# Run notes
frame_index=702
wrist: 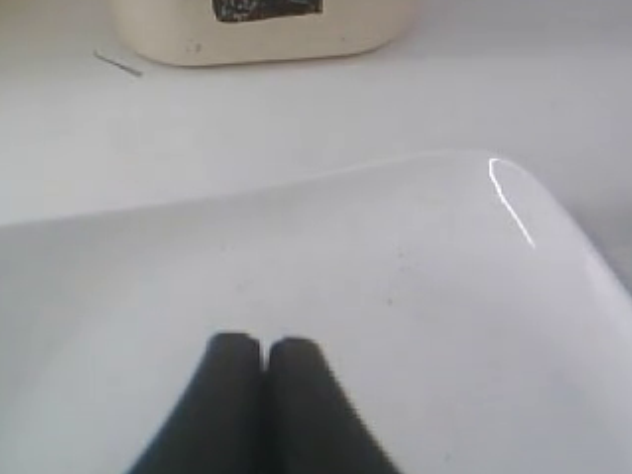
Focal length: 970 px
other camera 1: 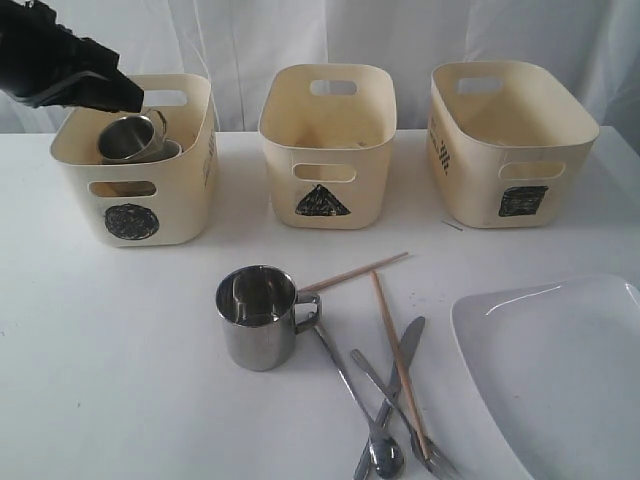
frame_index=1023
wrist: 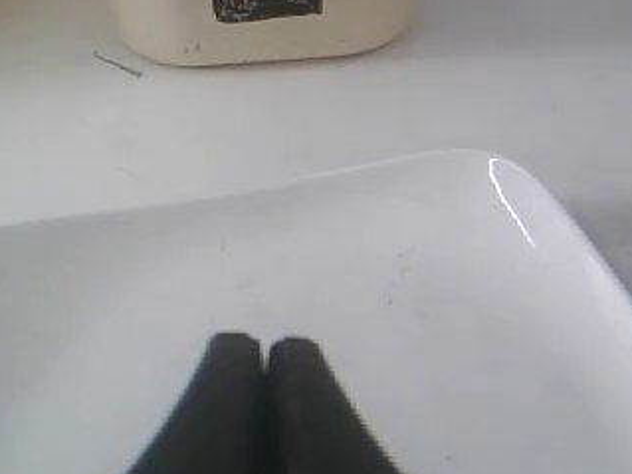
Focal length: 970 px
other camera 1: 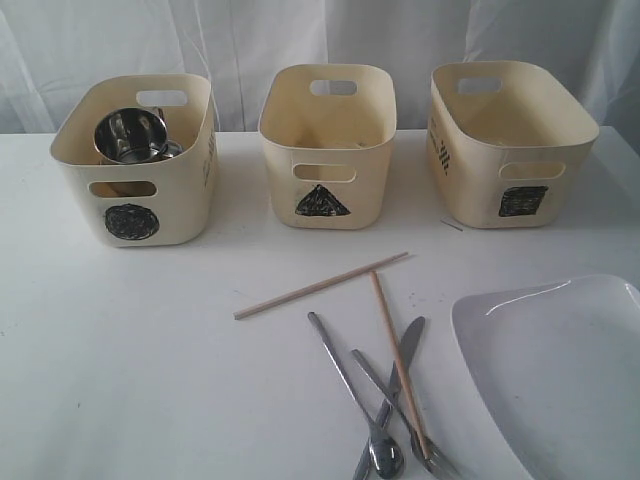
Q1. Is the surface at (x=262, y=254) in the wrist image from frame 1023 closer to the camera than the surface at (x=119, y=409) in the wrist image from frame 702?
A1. No

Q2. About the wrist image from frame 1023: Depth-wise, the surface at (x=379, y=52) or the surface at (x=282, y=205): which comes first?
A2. The surface at (x=282, y=205)

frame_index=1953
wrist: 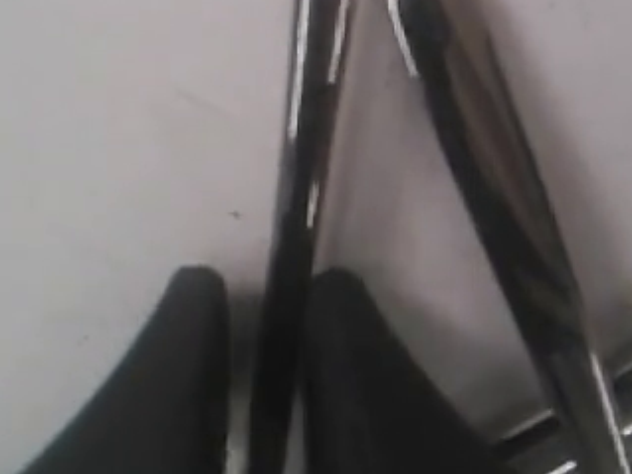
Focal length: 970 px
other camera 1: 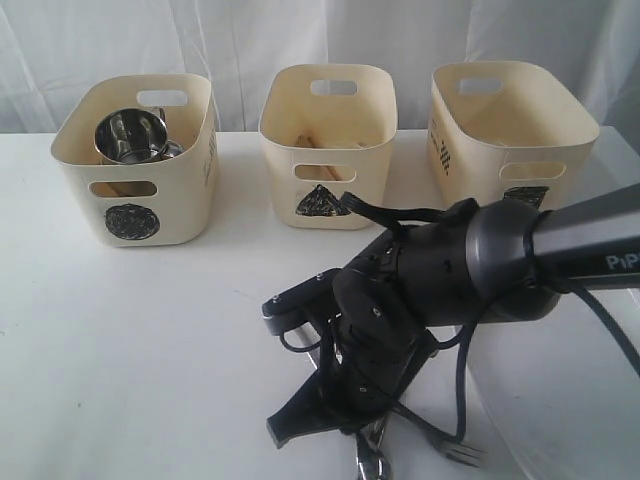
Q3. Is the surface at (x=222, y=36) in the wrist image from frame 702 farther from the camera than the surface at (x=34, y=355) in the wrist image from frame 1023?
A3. Yes

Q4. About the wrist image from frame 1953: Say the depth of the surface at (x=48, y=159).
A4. 4.7 inches

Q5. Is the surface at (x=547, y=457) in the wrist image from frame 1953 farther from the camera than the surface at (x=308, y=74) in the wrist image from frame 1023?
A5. No

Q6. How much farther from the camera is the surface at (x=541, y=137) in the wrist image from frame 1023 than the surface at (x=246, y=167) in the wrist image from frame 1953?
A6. 12.5 inches

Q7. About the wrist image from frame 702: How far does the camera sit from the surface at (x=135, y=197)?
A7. 16.3 inches

